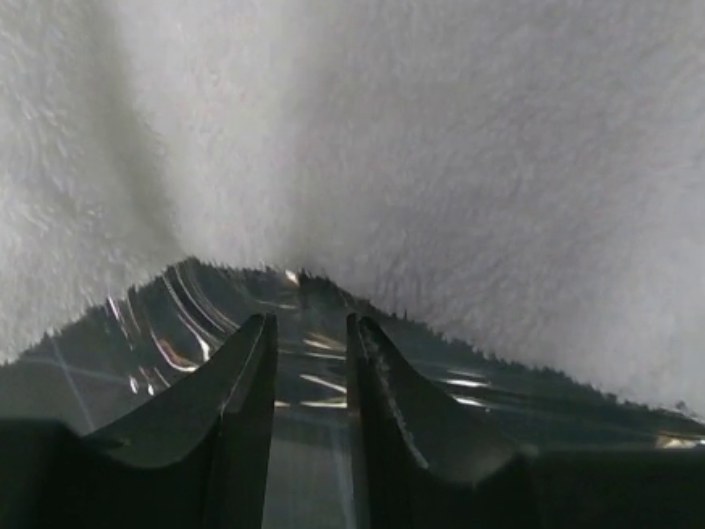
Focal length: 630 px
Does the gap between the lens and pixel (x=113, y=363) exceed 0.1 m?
Yes

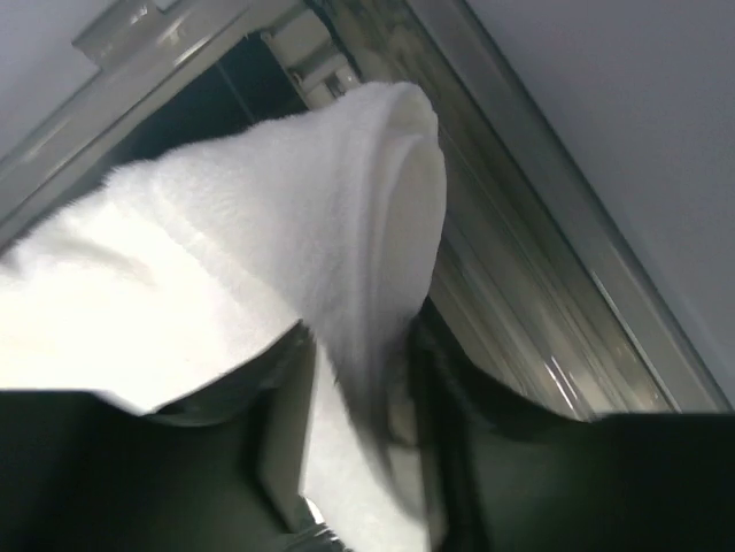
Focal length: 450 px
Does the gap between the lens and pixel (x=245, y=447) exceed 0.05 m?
Yes

